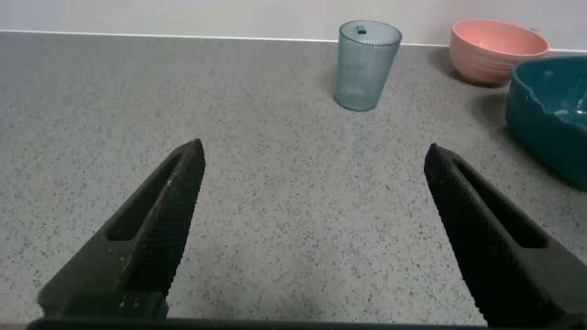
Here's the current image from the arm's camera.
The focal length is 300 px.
How far off is pixel <447, 106> from the cup at pixel <369, 65>, in mm? 172 mm
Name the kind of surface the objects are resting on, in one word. Countertop
Tell me if the cup at pixel <369, 65> is farther away than pixel <504, 95>. (yes/no) No
Farther one, pixel <338, 268> or pixel <330, 156>? Pixel <330, 156>
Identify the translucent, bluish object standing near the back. It is a drinking cup.
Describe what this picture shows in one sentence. Two black gripper fingers reach over a speckled grey countertop with a translucent bluish cup, a pink bowl and part of a teal container near the back and right.
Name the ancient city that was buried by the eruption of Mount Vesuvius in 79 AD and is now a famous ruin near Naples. Pompeii
